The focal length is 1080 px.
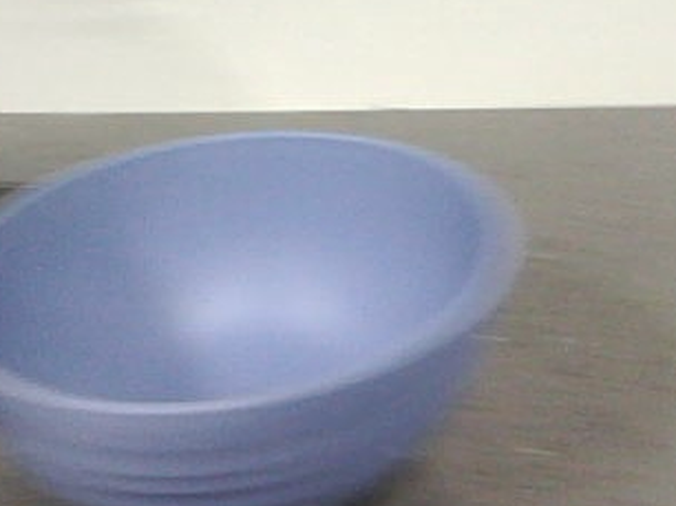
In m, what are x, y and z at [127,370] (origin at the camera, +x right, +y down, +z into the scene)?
(-0.066, 0.037, 0.334)

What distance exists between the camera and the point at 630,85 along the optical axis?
1.757ft

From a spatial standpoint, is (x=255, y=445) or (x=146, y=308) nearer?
(x=255, y=445)

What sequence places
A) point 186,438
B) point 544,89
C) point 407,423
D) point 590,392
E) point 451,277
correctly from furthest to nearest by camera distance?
point 544,89 > point 590,392 > point 451,277 > point 407,423 > point 186,438

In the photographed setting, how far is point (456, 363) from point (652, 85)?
32.3 cm

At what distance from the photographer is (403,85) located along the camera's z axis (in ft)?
1.807

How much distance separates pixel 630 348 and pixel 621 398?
0.029 metres

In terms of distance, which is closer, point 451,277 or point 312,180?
point 451,277

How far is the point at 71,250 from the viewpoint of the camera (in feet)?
1.079

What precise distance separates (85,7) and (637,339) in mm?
335

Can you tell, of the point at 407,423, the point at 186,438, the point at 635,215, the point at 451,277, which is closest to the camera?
the point at 186,438

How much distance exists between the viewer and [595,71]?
1.755ft

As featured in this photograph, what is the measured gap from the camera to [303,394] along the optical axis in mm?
223

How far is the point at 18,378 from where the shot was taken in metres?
0.298

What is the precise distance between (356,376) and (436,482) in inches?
3.54

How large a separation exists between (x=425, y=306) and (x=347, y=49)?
25.6 centimetres

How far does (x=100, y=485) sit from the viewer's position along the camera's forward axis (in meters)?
0.241

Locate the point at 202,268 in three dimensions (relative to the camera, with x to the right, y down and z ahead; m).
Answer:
(-0.045, 0.005, 0.354)

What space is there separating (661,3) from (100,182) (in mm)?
299

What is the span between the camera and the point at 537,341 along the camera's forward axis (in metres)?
0.364

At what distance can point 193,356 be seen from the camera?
0.345 metres

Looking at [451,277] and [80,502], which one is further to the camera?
[451,277]

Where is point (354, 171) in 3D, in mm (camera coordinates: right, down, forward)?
(5, -25, 340)
